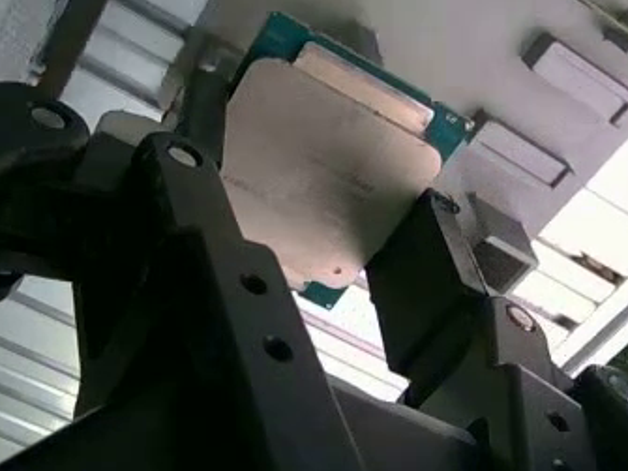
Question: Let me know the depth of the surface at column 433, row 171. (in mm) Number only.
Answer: 144

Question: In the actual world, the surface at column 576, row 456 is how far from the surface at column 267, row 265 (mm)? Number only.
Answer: 43

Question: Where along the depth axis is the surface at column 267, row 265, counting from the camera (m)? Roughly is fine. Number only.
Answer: 0.09

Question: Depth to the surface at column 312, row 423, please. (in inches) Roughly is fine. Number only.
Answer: 3

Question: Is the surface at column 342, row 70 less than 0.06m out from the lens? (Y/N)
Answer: N

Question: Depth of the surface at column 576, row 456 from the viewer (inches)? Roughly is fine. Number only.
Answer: 4

